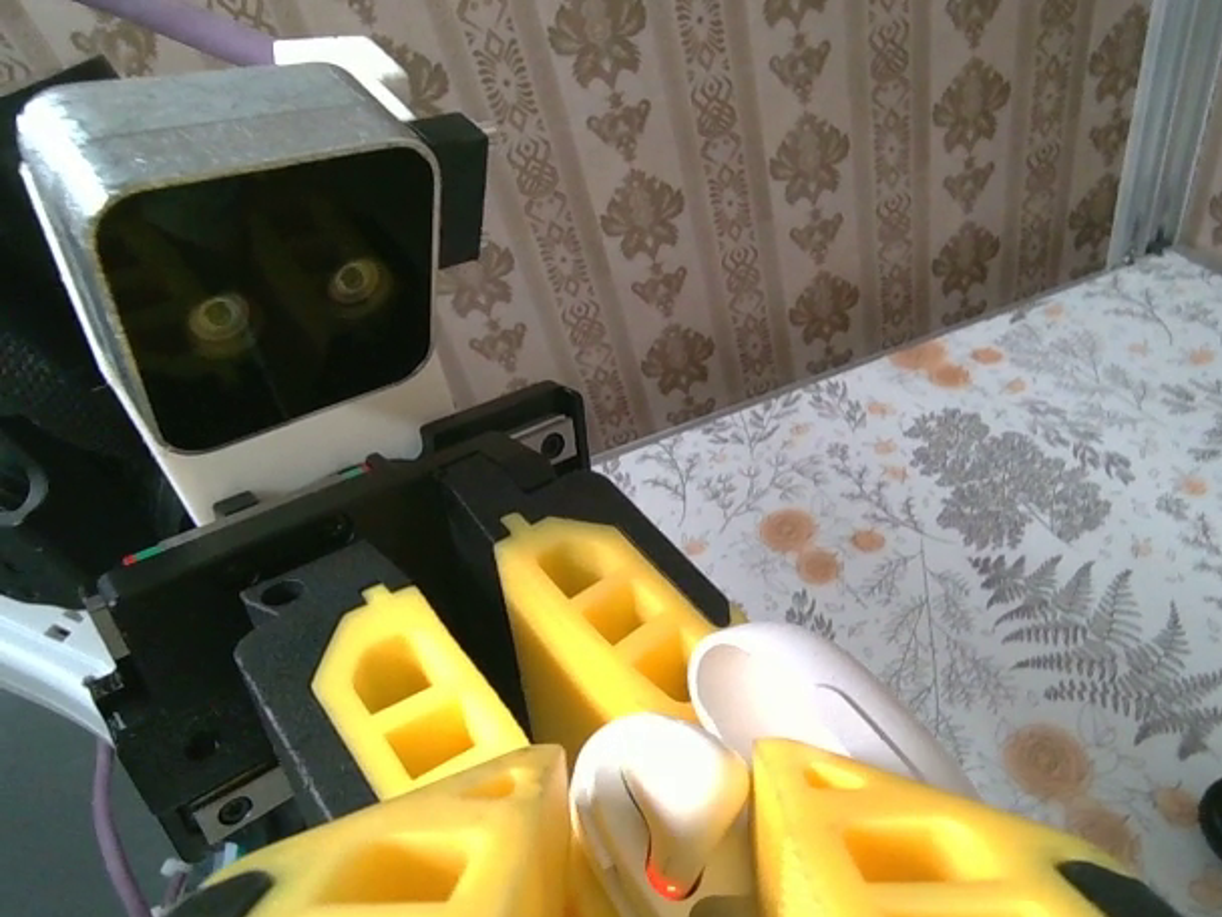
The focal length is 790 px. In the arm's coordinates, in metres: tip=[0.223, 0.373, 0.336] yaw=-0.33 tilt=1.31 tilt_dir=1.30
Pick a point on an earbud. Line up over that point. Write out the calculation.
Earbud: pixel (686, 783)
Going straight down, the gripper lands at: (658, 781)
Error right in the picture ≈ 0.004 m
Error up in the picture ≈ -0.004 m
Picture right, in the arm's axes = (cos(yaw), sin(yaw)) = (cos(-0.33), sin(-0.33)) = (0.946, -0.324)
Picture up, in the arm's axes = (-sin(yaw), cos(yaw)) = (0.324, 0.946)
Move = error right × picture right + error up × picture up = 0.004 × (0.946, -0.324) + (-0.004) × (0.324, 0.946) = (0.002, -0.005) m
Target = tip + move = (0.223, 0.373) + (0.002, -0.005) = (0.225, 0.368) m
Length of the move = √(0.002² + (-0.005)²) = 0.005 m
Lined up already (within 0.02 m)? 0.005 < 0.02, so yes
